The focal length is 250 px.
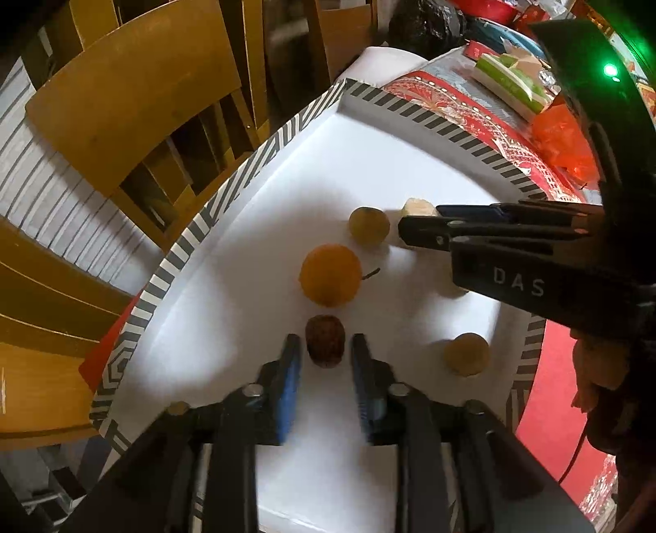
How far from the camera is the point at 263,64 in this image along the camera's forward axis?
1.635 ft

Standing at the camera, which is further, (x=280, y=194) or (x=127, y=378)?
(x=280, y=194)

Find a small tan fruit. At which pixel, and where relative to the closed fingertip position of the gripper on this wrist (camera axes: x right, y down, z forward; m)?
(369, 226), offset (0.026, -0.065, 0.017)

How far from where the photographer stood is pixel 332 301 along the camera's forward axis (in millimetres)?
129

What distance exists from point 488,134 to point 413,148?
0.148 meters

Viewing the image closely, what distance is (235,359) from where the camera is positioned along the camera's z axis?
13.5cm

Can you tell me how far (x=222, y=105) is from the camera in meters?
0.477

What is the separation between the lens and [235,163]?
0.649m

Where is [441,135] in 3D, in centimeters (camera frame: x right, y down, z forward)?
(10.6, -12.9, 18.7)

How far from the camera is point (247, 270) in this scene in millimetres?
153

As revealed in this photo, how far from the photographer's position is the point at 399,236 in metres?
0.169

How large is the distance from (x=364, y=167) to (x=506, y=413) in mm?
210

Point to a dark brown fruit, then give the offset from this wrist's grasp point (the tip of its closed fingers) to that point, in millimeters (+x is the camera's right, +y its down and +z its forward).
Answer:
(325,339), offset (0, -5, -14)

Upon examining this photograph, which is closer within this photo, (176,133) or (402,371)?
(402,371)

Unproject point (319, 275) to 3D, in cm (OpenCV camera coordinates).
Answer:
(-0.4, 0.0, 12.7)

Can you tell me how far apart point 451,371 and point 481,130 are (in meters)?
0.293

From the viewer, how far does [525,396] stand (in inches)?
4.20

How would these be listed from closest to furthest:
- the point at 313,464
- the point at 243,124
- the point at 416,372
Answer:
1. the point at 313,464
2. the point at 416,372
3. the point at 243,124

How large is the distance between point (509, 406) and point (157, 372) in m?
0.229

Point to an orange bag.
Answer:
(562,140)
